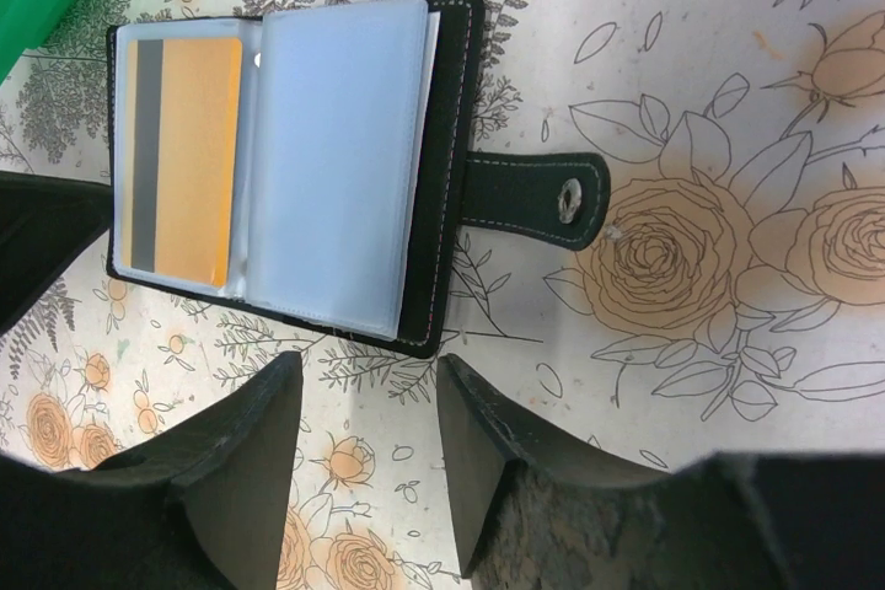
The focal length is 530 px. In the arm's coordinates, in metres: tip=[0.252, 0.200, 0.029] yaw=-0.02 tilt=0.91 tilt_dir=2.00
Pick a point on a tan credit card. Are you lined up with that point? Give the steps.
Tan credit card: at (183, 70)
Where the gripper would land if lowered straight down: (403, 353)
Error right in the picture ≈ -0.076 m
Error up in the picture ≈ 0.096 m
Picture right, in the arm's axes = (cos(yaw), sin(yaw)) = (cos(-0.02), sin(-0.02)) = (1.000, -0.020)
Picture up, in the arm's axes = (-sin(yaw), cos(yaw)) = (0.020, 1.000)
Move = error right × picture right + error up × picture up = -0.076 × (1.000, -0.020) + 0.096 × (0.020, 1.000) = (-0.074, 0.098) m
Goal = tip + move = (0.252, 0.200) + (-0.074, 0.098) = (0.178, 0.298) m
Distance to move = √((-0.074)² + 0.098²) = 0.123 m
Lined up (within 0.02 m)? 0.123 ≥ 0.02, so no
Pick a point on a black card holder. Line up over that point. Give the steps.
Black card holder: at (527, 196)
Where the gripper would land if lowered straight down: (403, 353)
Error right in the picture ≈ 0.037 m
Error up in the picture ≈ 0.048 m
Picture right, in the arm's axes = (cos(yaw), sin(yaw)) = (cos(-0.02), sin(-0.02)) = (1.000, -0.020)
Picture up, in the arm's axes = (-sin(yaw), cos(yaw)) = (0.020, 1.000)
Move = error right × picture right + error up × picture up = 0.037 × (1.000, -0.020) + 0.048 × (0.020, 1.000) = (0.038, 0.047) m
Goal = tip + move = (0.252, 0.200) + (0.038, 0.047) = (0.290, 0.247) m
Distance to move = √(0.038² + 0.047²) = 0.060 m
Lined up before moving (within 0.02 m)? 0.060 ≥ 0.02, so no
